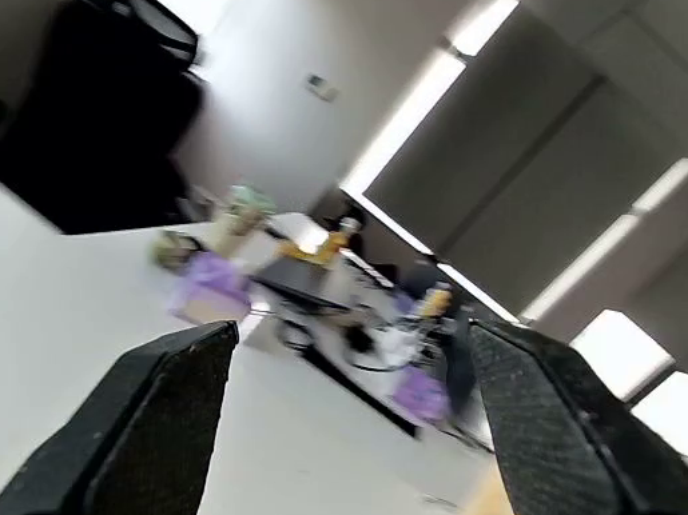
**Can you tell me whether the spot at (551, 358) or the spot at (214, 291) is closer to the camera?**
spot at (551, 358)

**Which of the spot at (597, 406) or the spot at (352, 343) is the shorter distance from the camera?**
spot at (597, 406)

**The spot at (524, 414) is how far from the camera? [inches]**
2.8

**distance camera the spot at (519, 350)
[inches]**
2.9

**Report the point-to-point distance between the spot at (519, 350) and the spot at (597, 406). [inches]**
0.7

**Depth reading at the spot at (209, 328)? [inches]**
3.5

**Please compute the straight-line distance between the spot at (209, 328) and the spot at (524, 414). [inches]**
2.6

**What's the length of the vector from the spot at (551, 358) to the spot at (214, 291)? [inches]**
18.5

